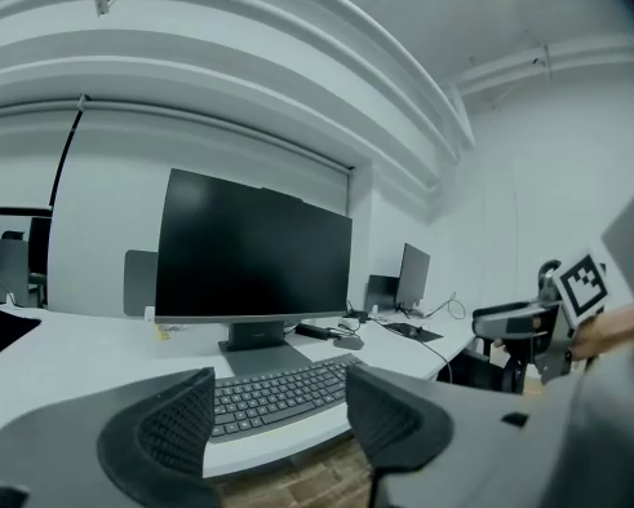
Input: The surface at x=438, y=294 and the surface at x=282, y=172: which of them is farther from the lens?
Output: the surface at x=438, y=294
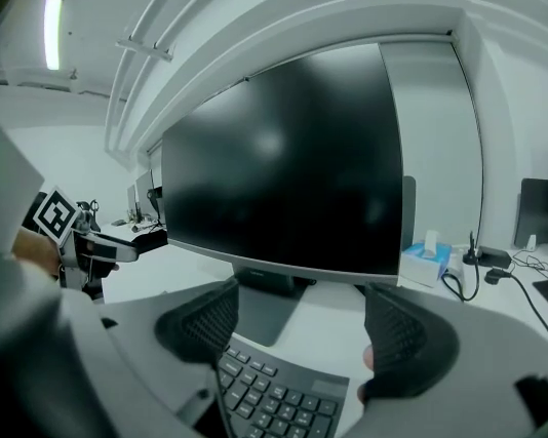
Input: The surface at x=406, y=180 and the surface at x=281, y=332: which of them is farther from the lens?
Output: the surface at x=406, y=180
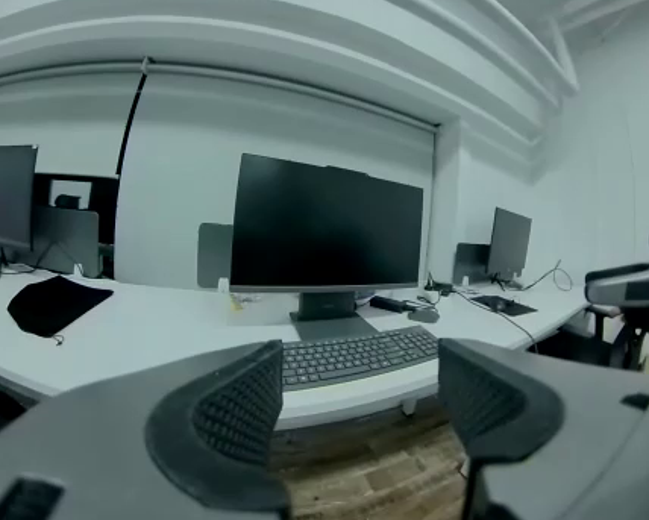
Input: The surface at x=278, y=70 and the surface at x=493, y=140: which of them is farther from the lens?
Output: the surface at x=493, y=140
